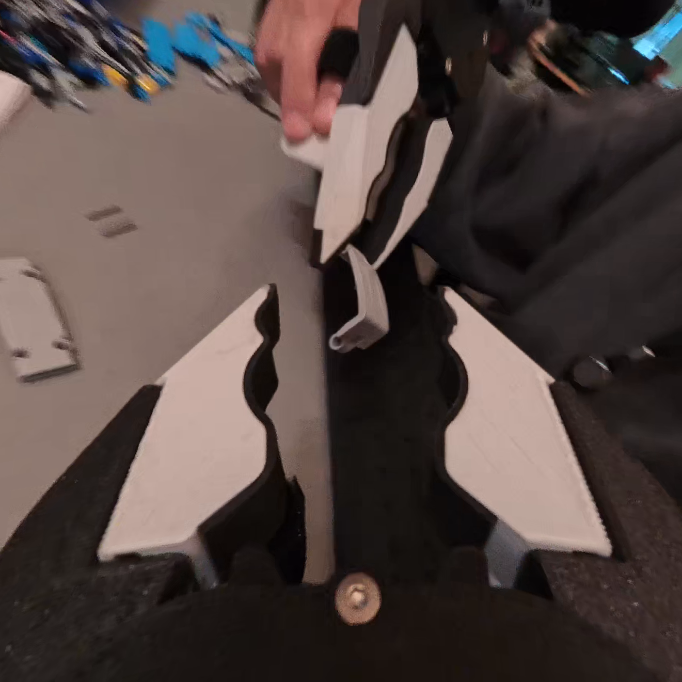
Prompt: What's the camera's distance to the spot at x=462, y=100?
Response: 0.21 m

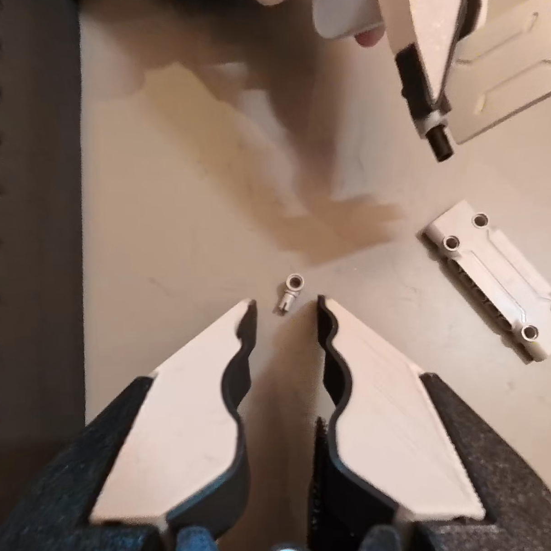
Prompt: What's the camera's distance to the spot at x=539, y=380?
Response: 0.14 m

